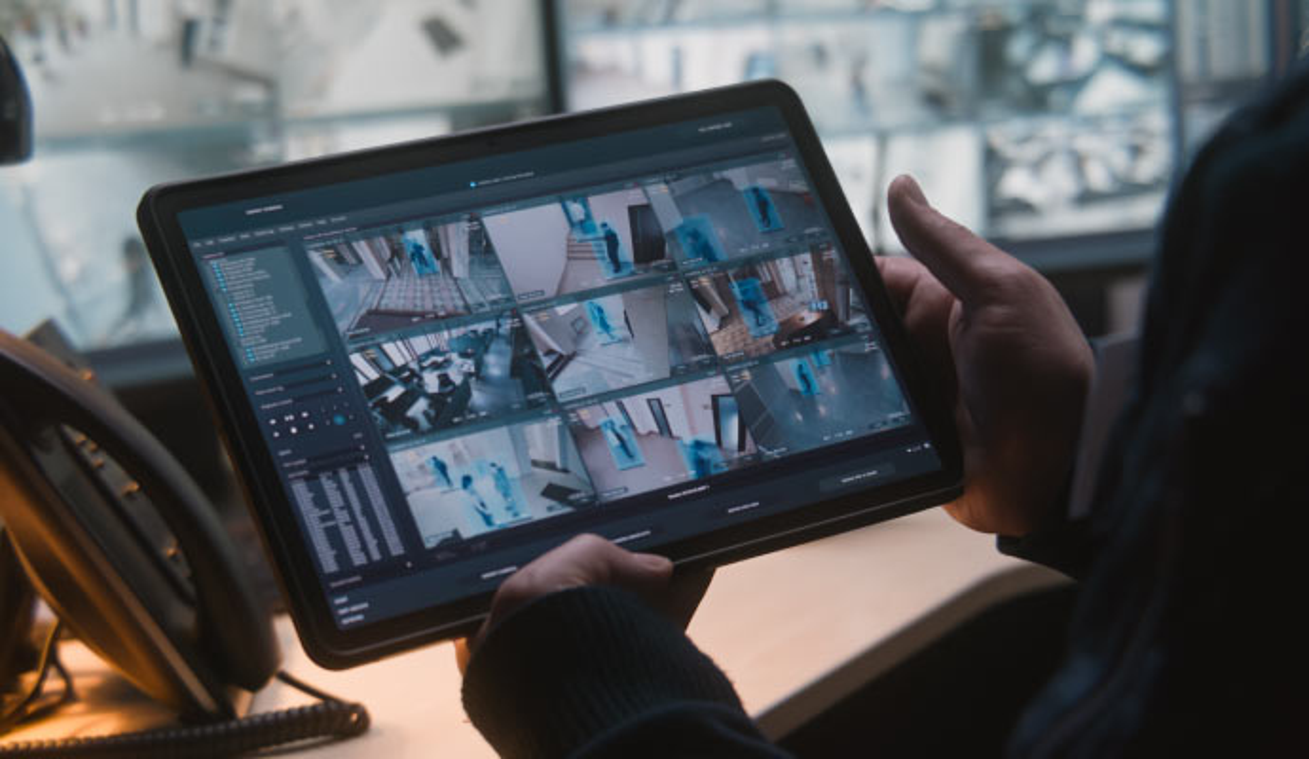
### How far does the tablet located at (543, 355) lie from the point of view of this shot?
About 656 mm.

